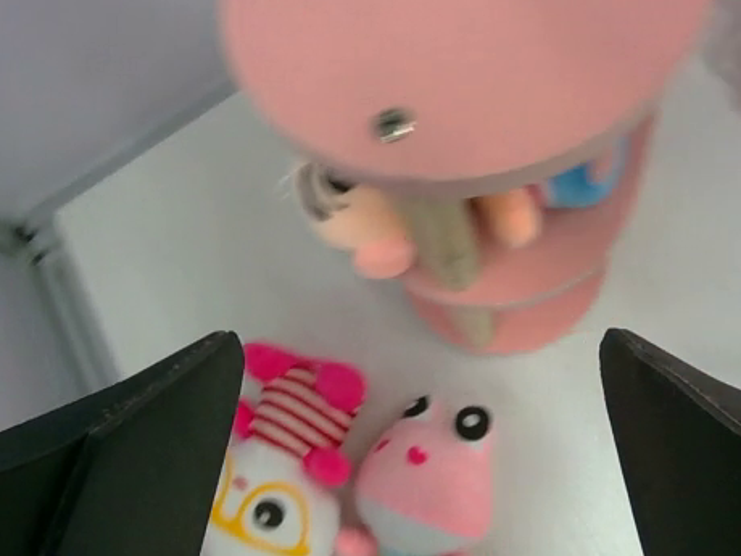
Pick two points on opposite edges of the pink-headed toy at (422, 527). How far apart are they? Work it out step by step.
True size ≈ 8.6 cm
Edge pixels: (362, 521), (484, 535)
Size in pixels = √((484 - 362)² + (535 - 521)²) = 123 px
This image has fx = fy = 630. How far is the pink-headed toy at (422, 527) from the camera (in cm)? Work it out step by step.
Depth = focal length · true size / size in pixels = 630 · 8.6 / 123 = 44.0 cm
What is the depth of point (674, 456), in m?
0.10
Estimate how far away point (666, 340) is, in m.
0.51
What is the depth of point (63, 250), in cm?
65.4
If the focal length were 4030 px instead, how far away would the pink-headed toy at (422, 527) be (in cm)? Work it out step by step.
Depth = focal length · true size / size in pixels = 4030 · 8.6 / 123 = 281.8 cm
